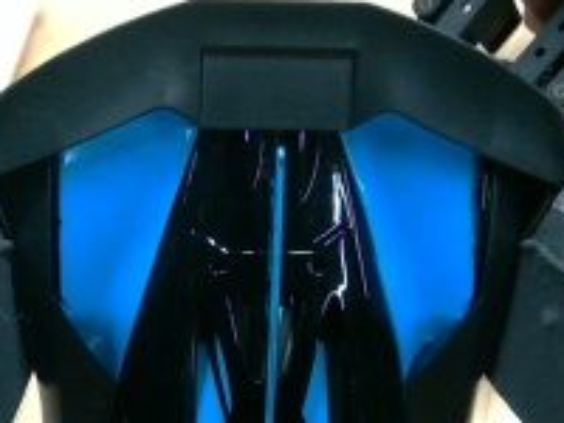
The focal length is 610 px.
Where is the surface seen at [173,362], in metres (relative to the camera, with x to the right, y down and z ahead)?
(-0.015, 0.021, 0.082)

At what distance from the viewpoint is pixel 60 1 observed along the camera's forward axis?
0.356 metres

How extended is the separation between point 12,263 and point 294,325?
0.039 meters

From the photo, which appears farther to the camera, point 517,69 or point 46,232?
point 517,69

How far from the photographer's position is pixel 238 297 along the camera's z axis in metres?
0.082

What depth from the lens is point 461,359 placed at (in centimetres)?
8.6

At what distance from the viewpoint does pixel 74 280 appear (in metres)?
0.080

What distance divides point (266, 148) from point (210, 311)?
0.076 ft

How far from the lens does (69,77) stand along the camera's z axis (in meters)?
0.075

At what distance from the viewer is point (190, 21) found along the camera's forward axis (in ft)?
0.244

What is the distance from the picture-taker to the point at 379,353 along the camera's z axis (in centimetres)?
8.4

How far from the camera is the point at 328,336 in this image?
83mm

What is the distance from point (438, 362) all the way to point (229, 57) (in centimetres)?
4.9

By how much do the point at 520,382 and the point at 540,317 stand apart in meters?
0.010

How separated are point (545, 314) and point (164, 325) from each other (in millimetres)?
49

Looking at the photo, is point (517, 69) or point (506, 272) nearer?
point (506, 272)

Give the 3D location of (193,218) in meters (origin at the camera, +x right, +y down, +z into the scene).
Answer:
(-0.012, 0.001, 0.080)

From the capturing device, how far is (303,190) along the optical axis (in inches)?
3.15

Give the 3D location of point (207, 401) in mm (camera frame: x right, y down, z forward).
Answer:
(-11, 27, 84)

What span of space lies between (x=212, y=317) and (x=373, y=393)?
0.081 feet

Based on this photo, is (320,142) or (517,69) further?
(517,69)
